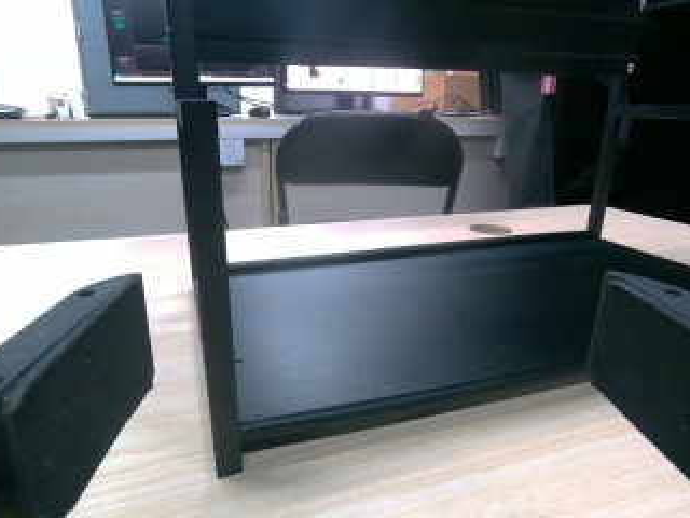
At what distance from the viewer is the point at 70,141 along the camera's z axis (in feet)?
4.379

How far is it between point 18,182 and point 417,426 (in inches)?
59.95

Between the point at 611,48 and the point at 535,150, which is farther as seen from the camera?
the point at 535,150

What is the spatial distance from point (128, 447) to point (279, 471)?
6.8 cm

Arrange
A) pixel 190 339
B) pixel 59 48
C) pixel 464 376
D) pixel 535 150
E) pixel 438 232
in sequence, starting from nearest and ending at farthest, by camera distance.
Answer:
pixel 464 376 → pixel 190 339 → pixel 438 232 → pixel 535 150 → pixel 59 48

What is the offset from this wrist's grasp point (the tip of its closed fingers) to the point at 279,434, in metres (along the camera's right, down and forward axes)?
(-0.032, 0.066, 0.081)

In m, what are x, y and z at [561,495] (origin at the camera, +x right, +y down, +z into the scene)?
(0.081, 0.089, 0.179)

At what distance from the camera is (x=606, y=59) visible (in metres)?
0.385

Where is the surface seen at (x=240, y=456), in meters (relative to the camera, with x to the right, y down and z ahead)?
(-0.042, 0.079, 0.184)

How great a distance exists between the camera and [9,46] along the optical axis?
10.716ft

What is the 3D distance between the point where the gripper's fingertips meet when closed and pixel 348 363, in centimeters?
14.0

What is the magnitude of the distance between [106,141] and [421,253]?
127.0 centimetres

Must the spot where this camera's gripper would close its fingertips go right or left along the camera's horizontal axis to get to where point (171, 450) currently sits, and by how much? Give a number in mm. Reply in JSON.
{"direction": "left", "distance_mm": 79}

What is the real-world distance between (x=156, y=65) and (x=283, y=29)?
5.321 ft

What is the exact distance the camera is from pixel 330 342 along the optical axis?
268 millimetres

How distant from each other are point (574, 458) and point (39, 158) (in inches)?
61.01

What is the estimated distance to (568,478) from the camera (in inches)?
7.38

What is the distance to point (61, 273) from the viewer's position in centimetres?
40.8

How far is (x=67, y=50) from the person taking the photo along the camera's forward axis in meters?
3.382

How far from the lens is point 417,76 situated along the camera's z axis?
1.999 metres

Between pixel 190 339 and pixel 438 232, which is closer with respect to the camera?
pixel 190 339

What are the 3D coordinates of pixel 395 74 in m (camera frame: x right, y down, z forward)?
(0.208, -0.767, 1.961)

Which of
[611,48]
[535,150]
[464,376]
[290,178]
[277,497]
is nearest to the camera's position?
[277,497]

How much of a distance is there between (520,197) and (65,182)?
1433mm

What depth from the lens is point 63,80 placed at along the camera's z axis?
3424mm

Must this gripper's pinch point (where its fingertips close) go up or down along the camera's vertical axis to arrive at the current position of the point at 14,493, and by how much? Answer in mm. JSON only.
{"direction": "down", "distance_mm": 21}

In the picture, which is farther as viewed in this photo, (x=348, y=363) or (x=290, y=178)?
(x=290, y=178)
